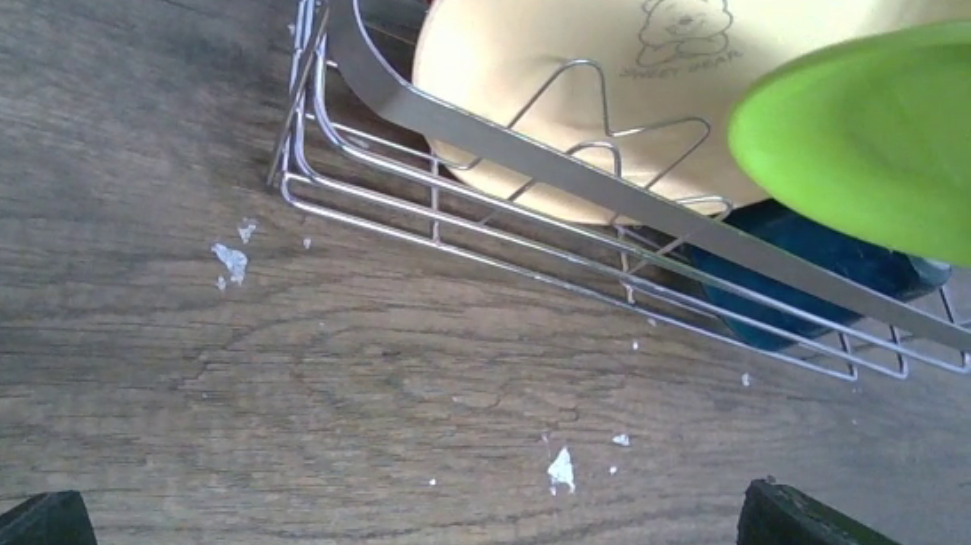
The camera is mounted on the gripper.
[request] how far do I still have to push forward to be even with the green plate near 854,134
[reply] Around 13.2 centimeters forward.
[request] how far left or right do the fingers have to go to be in line with the rack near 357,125
[reply] Around 2.4 centimeters to the left.
[request] The green plate on the left side of the tool?
[reply] nope
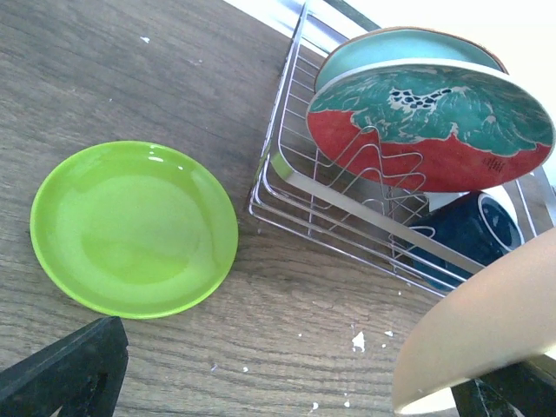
[request] how far do I still have to push forward to be even with the dark blue mug
[reply] Around 22.0 centimeters forward.
[request] how far left or right do the fingers have to go to be in line with the green plate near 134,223
[reply] Around 12.1 centimeters to the left.
[request] The rack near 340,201 on the left side of the tool?
[reply] nope
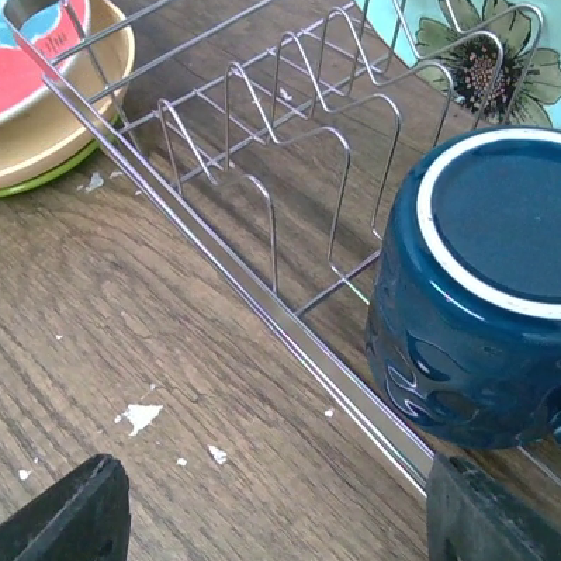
[request] how far do I still have to push forward to be even with the dark blue mug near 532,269
[reply] Around 6.8 centimeters forward.
[request] how far left or right do the fingers have to go to be in line with the dark blue mug
[reply] Around 7.0 centimeters to the right.
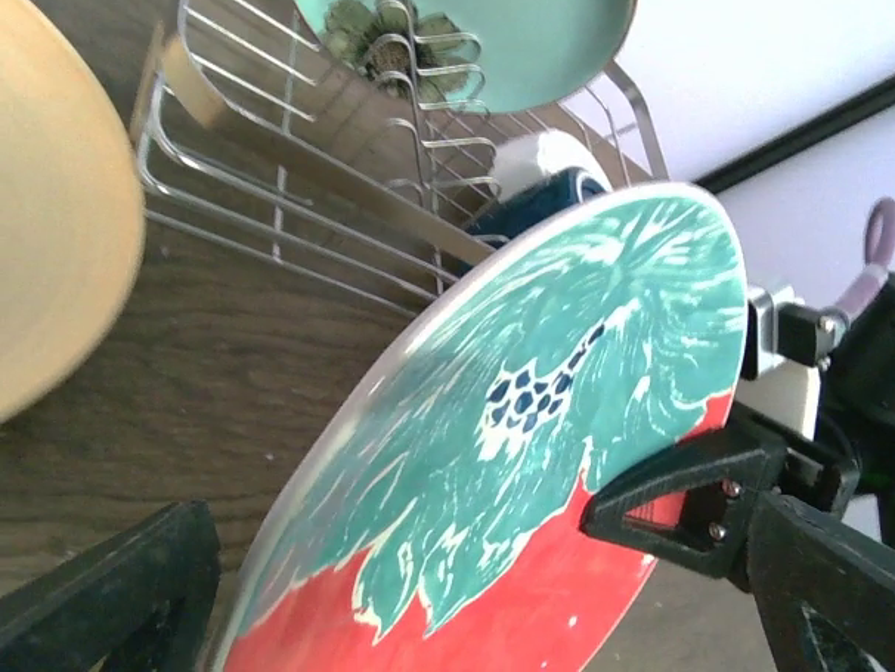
[request] how far do I still have to push forward to be even with the plate near 74,200
[reply] Around 13.2 centimeters forward.
[request] how far left or right do the fingers have to go to be in line with the plate near 74,200
[reply] Around 14.5 centimeters to the left.
